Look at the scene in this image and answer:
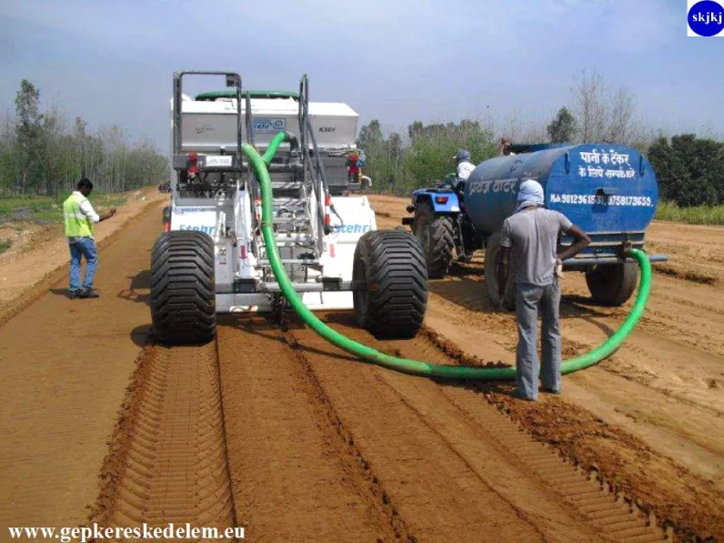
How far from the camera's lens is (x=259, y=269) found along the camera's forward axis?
8141mm

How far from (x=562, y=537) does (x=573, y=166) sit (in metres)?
6.03

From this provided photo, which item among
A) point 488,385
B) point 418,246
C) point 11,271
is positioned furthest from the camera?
point 11,271

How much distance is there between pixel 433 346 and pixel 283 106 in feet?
14.5

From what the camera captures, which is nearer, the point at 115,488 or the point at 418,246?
the point at 115,488

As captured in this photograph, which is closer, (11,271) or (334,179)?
(334,179)

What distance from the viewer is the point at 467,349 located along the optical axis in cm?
787

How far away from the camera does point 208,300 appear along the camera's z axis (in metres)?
7.24

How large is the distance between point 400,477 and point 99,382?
328 centimetres

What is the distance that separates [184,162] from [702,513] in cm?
724

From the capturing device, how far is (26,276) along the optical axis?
1393cm

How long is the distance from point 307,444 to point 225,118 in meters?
6.06

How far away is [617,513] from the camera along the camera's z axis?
3982 millimetres

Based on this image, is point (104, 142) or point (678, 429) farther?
point (104, 142)

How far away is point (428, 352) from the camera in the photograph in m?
7.49

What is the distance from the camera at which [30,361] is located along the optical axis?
23.5 ft

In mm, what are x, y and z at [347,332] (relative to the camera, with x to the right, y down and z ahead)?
(-158, 683, 8164)

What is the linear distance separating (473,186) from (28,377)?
6.95 m

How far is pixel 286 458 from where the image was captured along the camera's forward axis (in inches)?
181

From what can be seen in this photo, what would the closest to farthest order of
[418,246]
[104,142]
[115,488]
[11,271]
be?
1. [115,488]
2. [418,246]
3. [11,271]
4. [104,142]

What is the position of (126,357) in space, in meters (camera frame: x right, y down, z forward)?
(-2.34, 0.86, 7.25)

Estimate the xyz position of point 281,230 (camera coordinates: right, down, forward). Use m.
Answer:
(-0.96, -0.49, 8.68)
